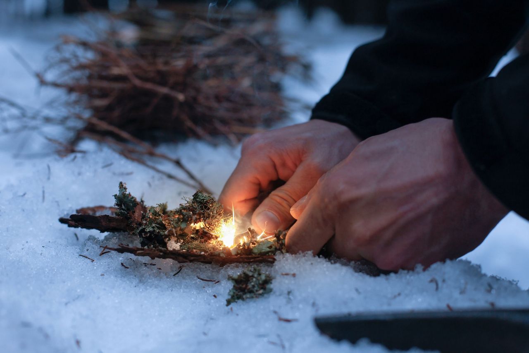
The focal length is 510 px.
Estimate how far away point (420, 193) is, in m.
0.306
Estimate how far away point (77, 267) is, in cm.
32.9
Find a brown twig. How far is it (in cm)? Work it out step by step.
Location: (194, 256)
Edges: (108, 248), (273, 261)
Span in pixels = sqrt((273 - 108)^2 + (261 - 248)^2) = 166 px
Real span ≈ 10.5 cm
Distance = focal length * real span / span in pixels = 510 * 10.5 / 166 = 32.3 cm
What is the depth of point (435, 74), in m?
0.399
